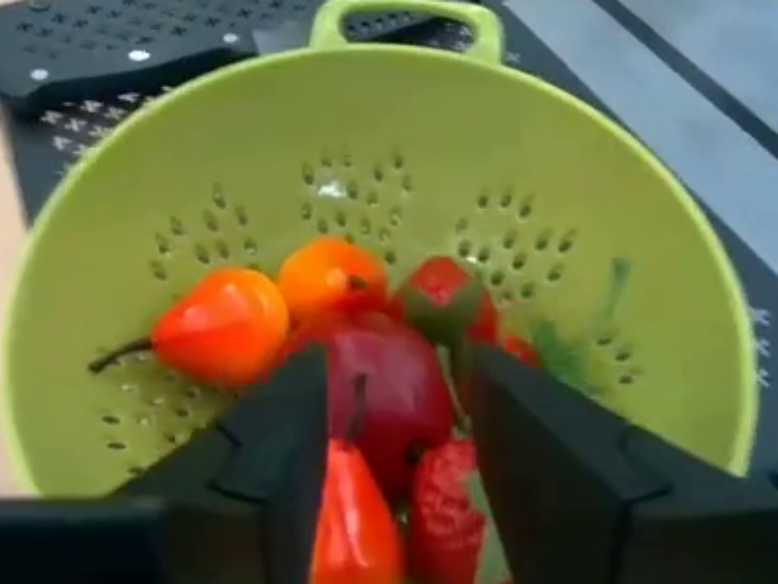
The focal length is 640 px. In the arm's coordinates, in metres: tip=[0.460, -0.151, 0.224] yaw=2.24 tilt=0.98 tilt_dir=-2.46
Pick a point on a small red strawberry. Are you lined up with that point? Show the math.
Small red strawberry: at (454, 551)
Spot straight below the gripper: (396, 439)
Offset right in the image: about 0.010 m
Offset up in the image: about -0.022 m
Image right, in the arm's axes = (cos(yaw), sin(yaw)) = (cos(2.24), sin(2.24)) = (-0.620, 0.784)
Image up, in the arm's axes = (-sin(yaw), cos(yaw)) = (-0.784, -0.620)
Move = offset right * image right + offset up * image up = 0.010 * (-0.620, 0.784) + (-0.022) * (-0.784, -0.620) = (0.011, 0.021) m
Goal = tip + move = (0.460, -0.151) + (0.011, 0.021) = (0.471, -0.130) m
Length of the move = sqrt(0.011^2 + 0.021^2) = 0.024 m
Lined up (within 0.02 m)? 0.024 >= 0.02, so no
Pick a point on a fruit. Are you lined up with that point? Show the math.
Fruit: at (219, 335)
Spot straight below the gripper: (396, 439)
Offset right in the image: about -0.043 m
Offset up in the image: about 0.030 m
Image right, in the arm's axes = (cos(yaw), sin(yaw)) = (cos(2.24), sin(2.24)) = (-0.620, 0.784)
Image up, in the arm's axes = (-sin(yaw), cos(yaw)) = (-0.784, -0.620)
Move = offset right * image right + offset up * image up = -0.043 * (-0.620, 0.784) + 0.030 * (-0.784, -0.620) = (0.003, -0.052) m
Goal = tip + move = (0.460, -0.151) + (0.003, -0.052) = (0.463, -0.203) m
Length of the move = sqrt(0.003^2 + (-0.052)^2) = 0.052 m
Lined up (within 0.02 m)? 0.052 >= 0.02, so no
